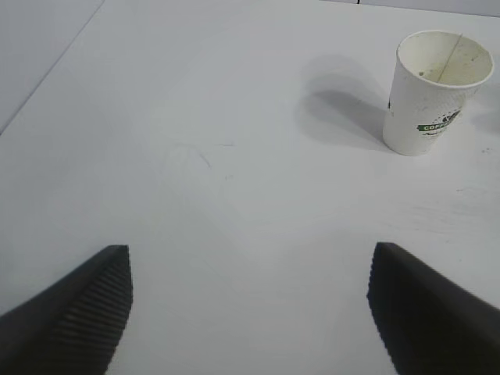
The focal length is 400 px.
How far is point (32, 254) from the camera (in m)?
0.40
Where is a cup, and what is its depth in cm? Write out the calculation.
Position in the image: (443, 66)
Opposite edges: (396, 64), (458, 115)
Span in pixels = √((458 - 396)² + (115 - 64)²) = 80 px
True span ≈ 8.3 cm
Distance = focal length · true span / span in pixels = 400 · 8.3 / 80 = 41.5 cm
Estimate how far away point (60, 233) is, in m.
0.41
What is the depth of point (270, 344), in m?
0.35
